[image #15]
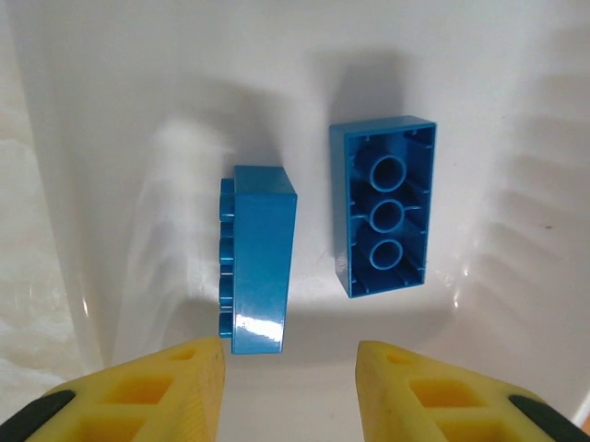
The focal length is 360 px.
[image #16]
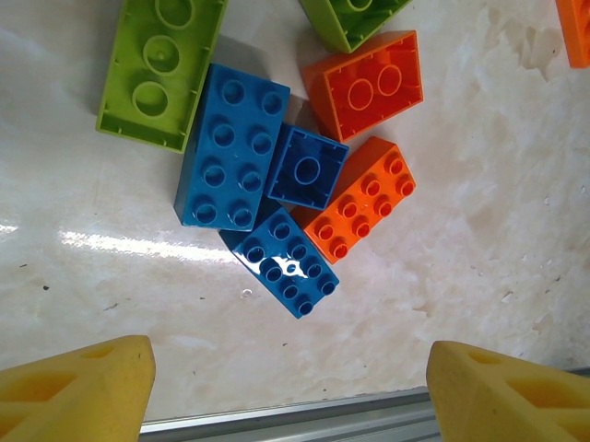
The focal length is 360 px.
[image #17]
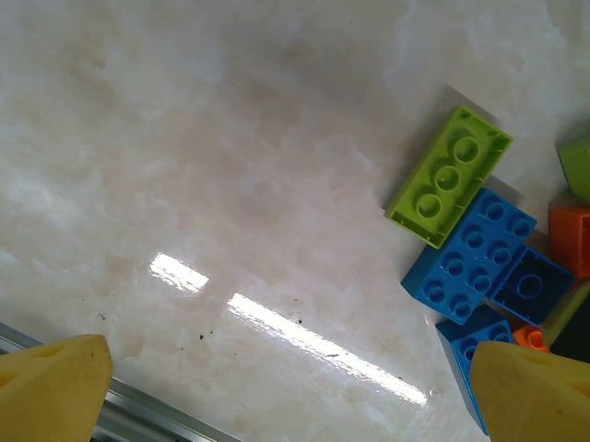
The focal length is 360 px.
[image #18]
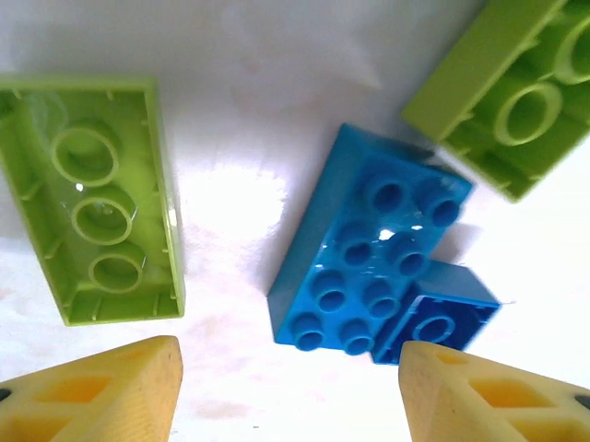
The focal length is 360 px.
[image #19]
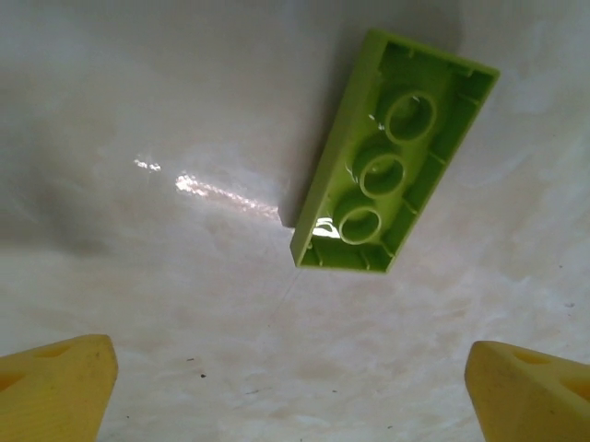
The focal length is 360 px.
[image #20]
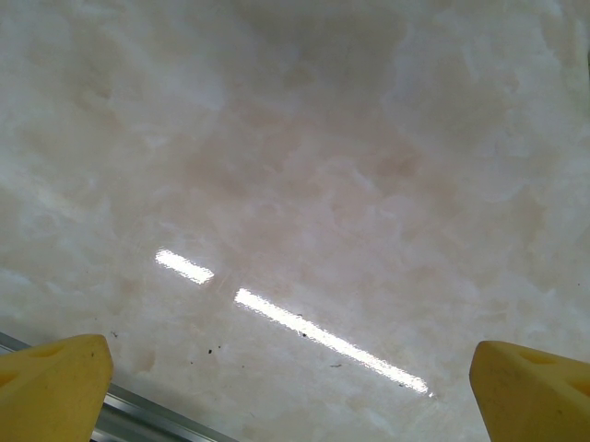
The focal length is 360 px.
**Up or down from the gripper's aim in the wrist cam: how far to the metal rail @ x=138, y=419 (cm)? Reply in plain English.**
Offset is 13.5 cm down.

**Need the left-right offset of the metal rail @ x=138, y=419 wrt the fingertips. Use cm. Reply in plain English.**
Looks like 9.5 cm left.

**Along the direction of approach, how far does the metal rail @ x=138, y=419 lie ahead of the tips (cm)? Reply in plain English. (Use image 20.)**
Looks like 7.7 cm.

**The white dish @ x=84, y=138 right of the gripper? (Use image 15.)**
nope

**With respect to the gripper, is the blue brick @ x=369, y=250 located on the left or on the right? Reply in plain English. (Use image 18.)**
Going by the photo, right.

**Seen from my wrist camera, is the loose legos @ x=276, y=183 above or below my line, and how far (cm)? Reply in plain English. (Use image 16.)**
1.8 cm up relative to the gripper axis.

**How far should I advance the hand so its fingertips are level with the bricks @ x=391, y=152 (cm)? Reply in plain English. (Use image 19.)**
2.2 cm along the approach axis.

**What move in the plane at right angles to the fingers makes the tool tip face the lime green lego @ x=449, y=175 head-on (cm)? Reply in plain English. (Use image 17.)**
Jog 7.7 cm right and 1.6 cm up.

